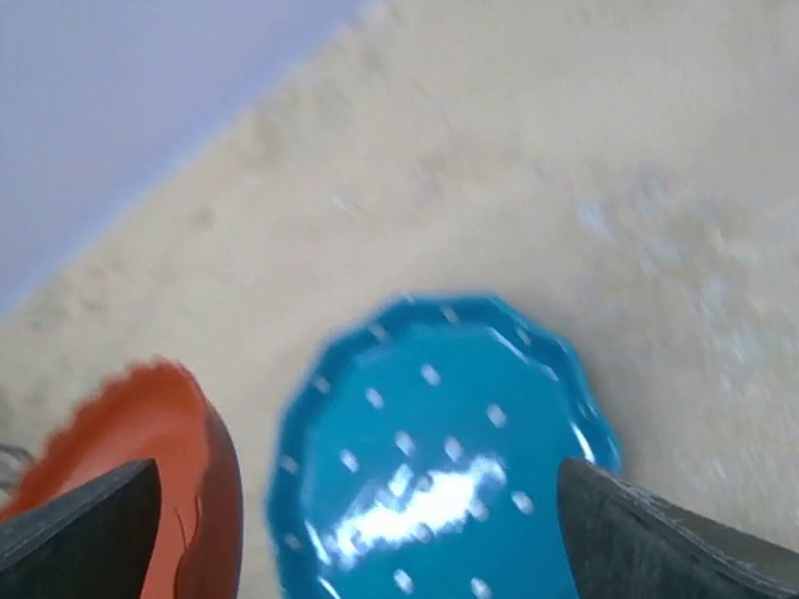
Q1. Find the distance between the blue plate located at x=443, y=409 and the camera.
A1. 14.4 in

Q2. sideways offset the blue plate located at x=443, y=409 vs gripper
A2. right by 1.7 in

